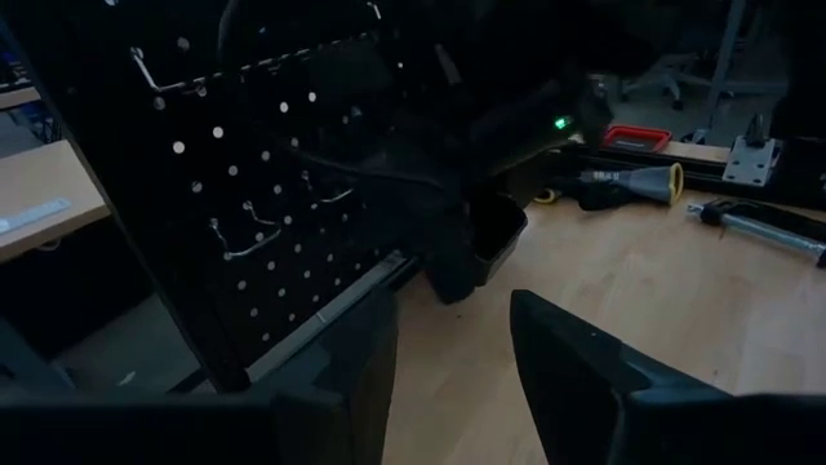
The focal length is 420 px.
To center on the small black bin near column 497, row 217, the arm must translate right.
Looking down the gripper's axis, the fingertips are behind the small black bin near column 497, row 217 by 0.330 m.
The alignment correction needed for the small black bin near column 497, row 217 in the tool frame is 0.076 m to the right and 0.078 m down.
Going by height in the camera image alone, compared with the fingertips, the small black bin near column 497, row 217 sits higher.
